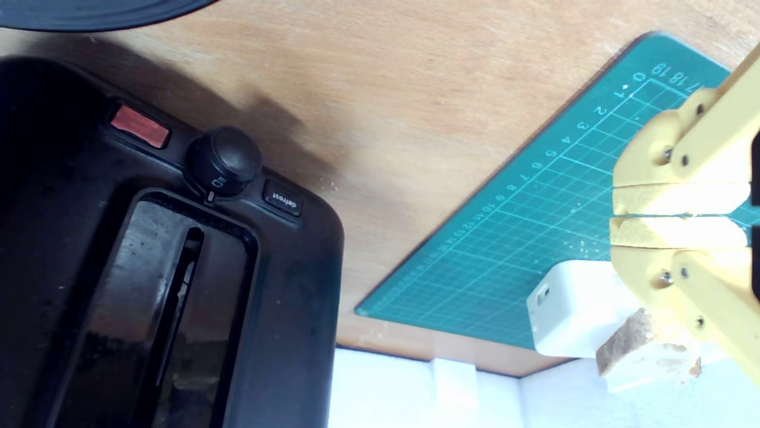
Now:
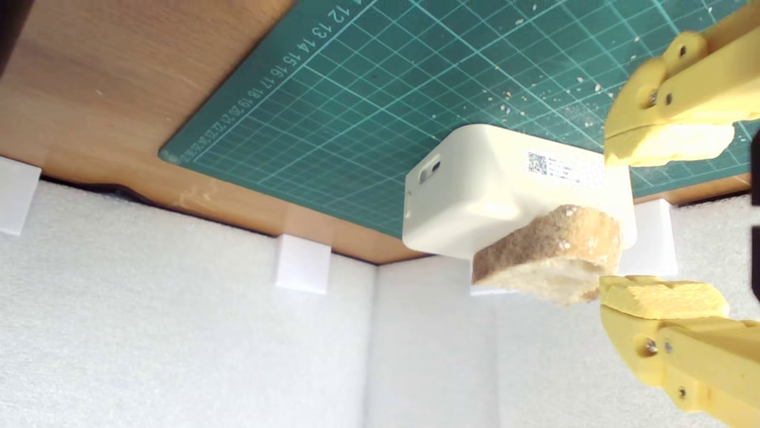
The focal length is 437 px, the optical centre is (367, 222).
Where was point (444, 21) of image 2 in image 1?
[528, 217]
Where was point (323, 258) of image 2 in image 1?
[471, 376]
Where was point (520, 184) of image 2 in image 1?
[610, 296]
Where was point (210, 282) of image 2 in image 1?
[388, 404]
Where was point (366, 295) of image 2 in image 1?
[514, 407]
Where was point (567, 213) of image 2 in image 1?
[645, 312]
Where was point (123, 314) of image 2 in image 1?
out of view
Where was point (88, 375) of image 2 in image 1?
out of view
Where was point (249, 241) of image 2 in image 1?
[409, 367]
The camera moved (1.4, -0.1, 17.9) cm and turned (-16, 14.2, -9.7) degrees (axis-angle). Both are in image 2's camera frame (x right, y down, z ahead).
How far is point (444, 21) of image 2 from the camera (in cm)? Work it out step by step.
Match in image 1: (528, 217)
Lens distortion: small
With the camera's turn undone = (528, 217) rotated by (16, -14.2, 9.7) degrees = (425, 113)
Disparity in y = 113 - 21 = 92 px
Pixels from centre = 113 - 222 = -109 px
Depth = (focal length × move down - pixels from centre × move ahead) / disparity = (437 × (-0.1) - (-109) × 17.9) / 92 = (-43.7 - (-1951.1)) / 92 = 1907.4 / 92 = 20.7 cm
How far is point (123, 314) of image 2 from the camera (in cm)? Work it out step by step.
Match in image 1: out of view, so can't triangulate
Depth ≈ 45.6 cm
